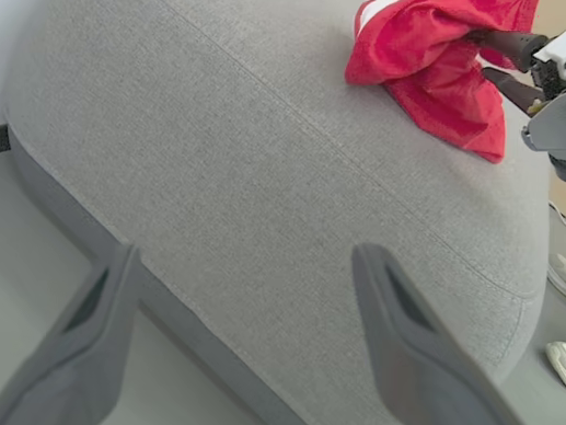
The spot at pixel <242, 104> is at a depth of 451 mm.
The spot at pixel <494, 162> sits 523 mm from the camera.
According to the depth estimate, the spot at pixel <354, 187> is 440 mm from the camera.
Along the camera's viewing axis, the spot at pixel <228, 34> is 462 mm out.
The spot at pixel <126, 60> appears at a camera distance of 470 mm.
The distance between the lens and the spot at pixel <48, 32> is 498 mm.
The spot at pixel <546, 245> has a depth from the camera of 521 mm.
